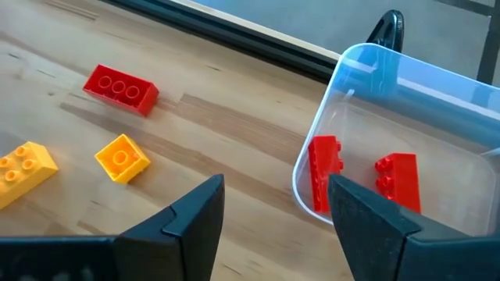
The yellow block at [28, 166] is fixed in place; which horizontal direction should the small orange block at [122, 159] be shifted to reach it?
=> Left
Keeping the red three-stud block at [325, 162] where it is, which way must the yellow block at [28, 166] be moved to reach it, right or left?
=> Right
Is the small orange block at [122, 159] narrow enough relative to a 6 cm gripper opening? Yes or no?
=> Yes
